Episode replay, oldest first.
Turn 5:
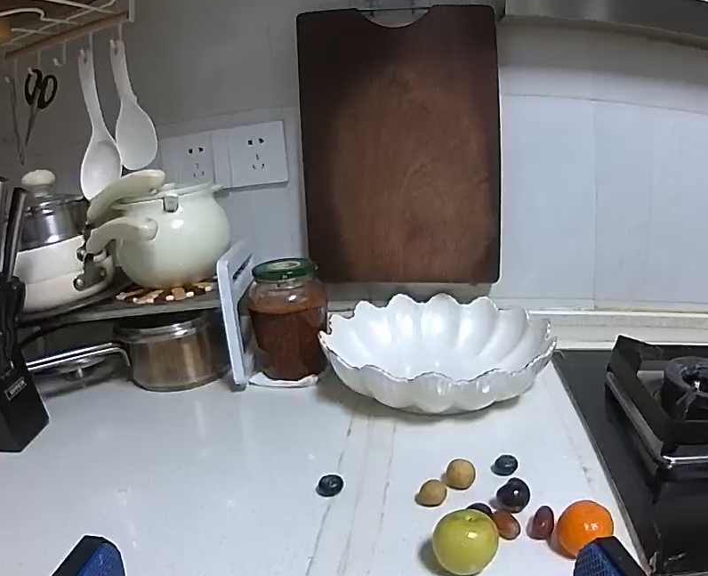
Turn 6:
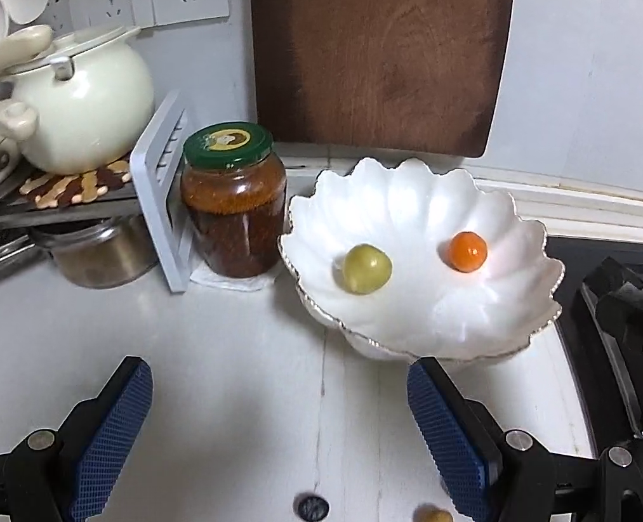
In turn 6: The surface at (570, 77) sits 15 inches from the camera.
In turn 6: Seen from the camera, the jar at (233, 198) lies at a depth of 13 inches.
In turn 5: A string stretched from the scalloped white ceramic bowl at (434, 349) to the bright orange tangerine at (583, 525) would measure 16 inches.
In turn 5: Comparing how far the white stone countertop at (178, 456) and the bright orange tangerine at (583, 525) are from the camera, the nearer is the bright orange tangerine.
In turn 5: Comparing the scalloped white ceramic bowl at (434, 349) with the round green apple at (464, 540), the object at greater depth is the scalloped white ceramic bowl.
